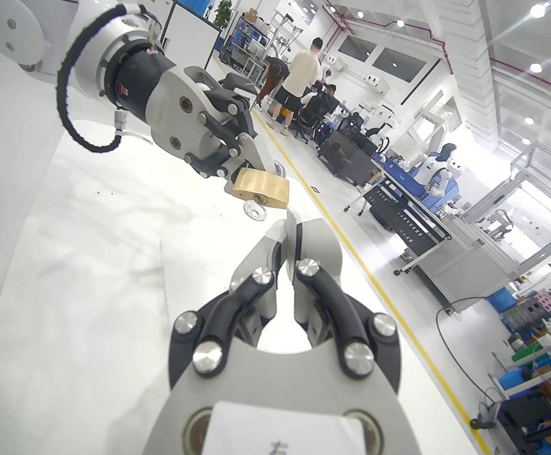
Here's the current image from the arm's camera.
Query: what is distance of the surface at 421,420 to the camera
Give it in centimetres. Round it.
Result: 30
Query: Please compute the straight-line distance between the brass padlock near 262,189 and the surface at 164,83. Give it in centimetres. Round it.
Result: 11
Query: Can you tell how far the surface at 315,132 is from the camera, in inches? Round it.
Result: 216
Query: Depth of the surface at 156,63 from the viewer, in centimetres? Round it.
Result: 16
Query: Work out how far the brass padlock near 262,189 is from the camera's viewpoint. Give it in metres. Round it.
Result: 0.17
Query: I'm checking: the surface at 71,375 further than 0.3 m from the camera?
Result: no
